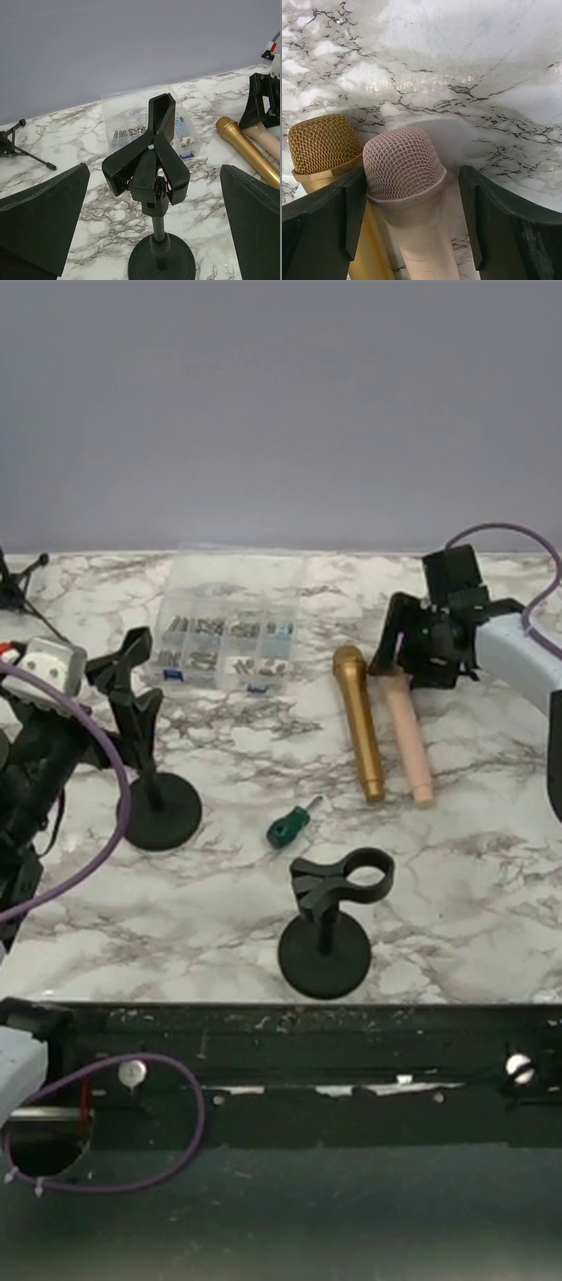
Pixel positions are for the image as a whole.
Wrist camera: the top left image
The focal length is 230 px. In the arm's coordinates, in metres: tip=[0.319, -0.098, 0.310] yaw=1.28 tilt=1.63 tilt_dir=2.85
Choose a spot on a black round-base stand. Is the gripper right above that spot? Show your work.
Black round-base stand: at (152, 166)
Where the gripper would land: (155, 171)
Error right in the image: about -0.002 m
Error up in the image: about -0.008 m (measured in the arm's xy plane; from this camera angle, the point appears above the landing spot)
Image right, in the arm's axes = (cos(yaw), sin(yaw)) = (cos(1.28), sin(1.28)) = (0.287, 0.958)
Image up, in the arm's axes = (-sin(yaw), cos(yaw)) = (-0.958, 0.287)
Move = error right * image right + error up * image up = -0.002 * (0.287, 0.958) + (-0.008) * (-0.958, 0.287) = (0.007, -0.004) m
Target = tip + move = (0.319, -0.098) + (0.007, -0.004) = (0.326, -0.102) m
Distance to move = sqrt(0.007^2 + (-0.004)^2) = 0.008 m
Lined up (within 0.02 m)? 0.008 < 0.02, so yes
